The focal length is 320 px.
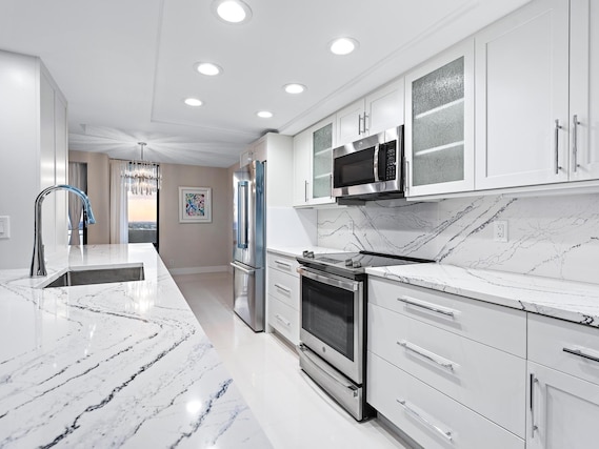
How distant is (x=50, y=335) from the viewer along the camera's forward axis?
0.80 meters

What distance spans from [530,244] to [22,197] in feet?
9.71

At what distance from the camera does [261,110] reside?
2988mm

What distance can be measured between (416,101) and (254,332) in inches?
105

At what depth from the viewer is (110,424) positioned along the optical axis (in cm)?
44

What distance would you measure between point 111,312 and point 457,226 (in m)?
1.97

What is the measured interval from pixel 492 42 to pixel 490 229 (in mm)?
998

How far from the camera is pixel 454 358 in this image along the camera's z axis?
1.42 meters

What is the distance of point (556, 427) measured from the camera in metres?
1.09

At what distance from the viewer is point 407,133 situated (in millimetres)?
2080

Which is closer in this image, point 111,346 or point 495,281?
point 111,346

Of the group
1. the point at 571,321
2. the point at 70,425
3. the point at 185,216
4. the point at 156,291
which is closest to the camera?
the point at 70,425

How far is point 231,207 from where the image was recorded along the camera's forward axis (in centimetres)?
701

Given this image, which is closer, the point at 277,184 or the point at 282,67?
the point at 282,67

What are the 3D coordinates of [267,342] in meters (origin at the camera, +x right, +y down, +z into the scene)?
(-0.31, 1.16, 3.17)

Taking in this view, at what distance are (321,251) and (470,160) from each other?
1606mm

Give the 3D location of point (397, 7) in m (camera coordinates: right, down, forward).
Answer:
(0.47, -1.03, 1.53)

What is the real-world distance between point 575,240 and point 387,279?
893 millimetres

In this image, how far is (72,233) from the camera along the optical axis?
556cm

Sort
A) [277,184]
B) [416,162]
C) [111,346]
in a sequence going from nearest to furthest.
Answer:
[111,346] → [416,162] → [277,184]

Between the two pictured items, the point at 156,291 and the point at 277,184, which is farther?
the point at 277,184

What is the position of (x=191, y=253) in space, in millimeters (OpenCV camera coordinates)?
(-2278, 621, 6802)

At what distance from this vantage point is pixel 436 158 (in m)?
1.90
